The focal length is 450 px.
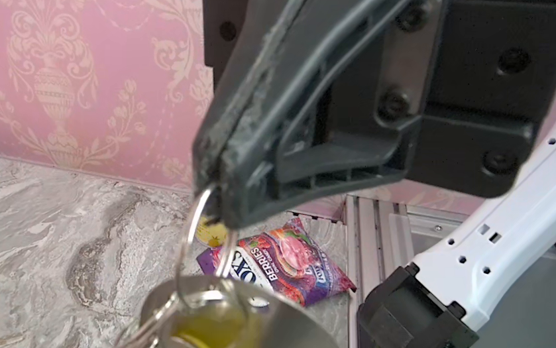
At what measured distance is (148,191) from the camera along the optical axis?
28.52 inches

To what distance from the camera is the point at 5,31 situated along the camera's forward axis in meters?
0.677

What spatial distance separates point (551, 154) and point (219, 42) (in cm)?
36.7

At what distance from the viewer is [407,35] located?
0.121 metres

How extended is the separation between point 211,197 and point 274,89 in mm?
21

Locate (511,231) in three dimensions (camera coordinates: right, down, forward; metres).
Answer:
(0.183, 0.044, 0.431)

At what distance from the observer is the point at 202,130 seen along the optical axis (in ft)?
0.256

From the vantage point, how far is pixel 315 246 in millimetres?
643

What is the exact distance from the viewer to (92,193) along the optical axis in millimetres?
700

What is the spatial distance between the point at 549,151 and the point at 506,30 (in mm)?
349

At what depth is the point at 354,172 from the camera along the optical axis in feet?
0.409

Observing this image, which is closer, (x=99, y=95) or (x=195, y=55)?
(x=195, y=55)

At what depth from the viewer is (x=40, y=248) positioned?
0.591m

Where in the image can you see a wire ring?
(188,233)

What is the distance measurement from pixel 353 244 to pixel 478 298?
28.4 centimetres

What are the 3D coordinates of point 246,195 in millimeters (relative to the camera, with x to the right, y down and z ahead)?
(-6, 4, 80)

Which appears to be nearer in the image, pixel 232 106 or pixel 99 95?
pixel 232 106

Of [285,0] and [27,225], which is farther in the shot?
[27,225]
